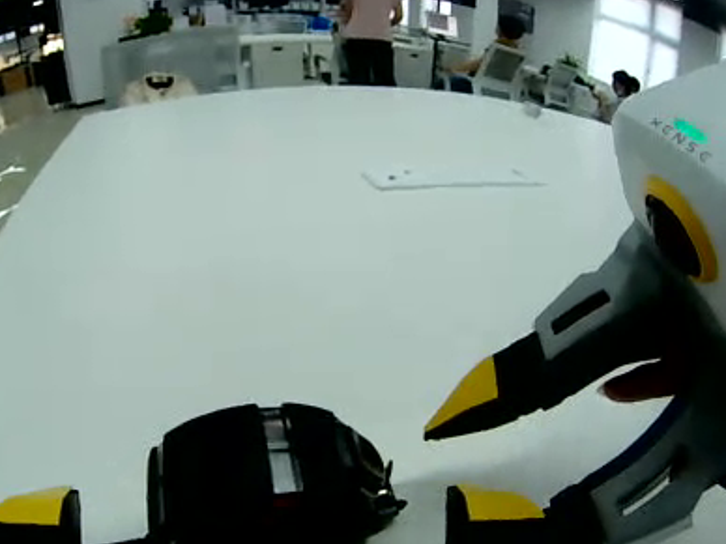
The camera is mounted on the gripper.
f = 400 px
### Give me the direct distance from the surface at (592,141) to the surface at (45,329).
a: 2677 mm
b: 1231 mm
b

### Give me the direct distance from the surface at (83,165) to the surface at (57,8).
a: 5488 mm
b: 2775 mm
a

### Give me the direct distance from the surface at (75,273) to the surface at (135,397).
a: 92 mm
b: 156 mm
b

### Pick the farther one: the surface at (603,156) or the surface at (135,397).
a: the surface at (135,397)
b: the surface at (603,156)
b

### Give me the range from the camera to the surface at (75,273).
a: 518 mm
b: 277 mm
b

